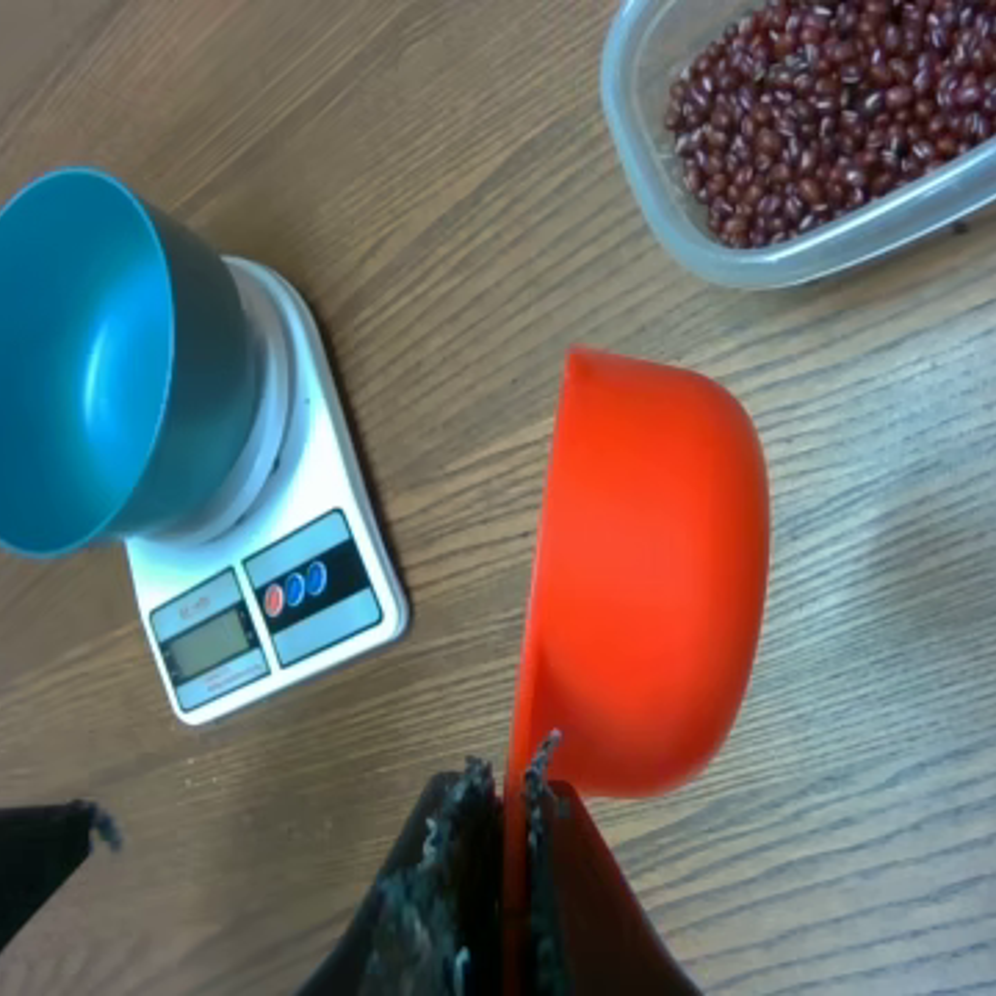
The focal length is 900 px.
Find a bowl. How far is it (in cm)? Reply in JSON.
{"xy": [103, 349], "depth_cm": 45.5}
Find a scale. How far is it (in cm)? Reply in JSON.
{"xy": [269, 590], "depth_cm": 42.0}
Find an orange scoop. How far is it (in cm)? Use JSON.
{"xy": [651, 571], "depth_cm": 10.2}
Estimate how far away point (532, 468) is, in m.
0.377
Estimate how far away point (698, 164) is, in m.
0.297
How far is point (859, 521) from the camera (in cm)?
31.0
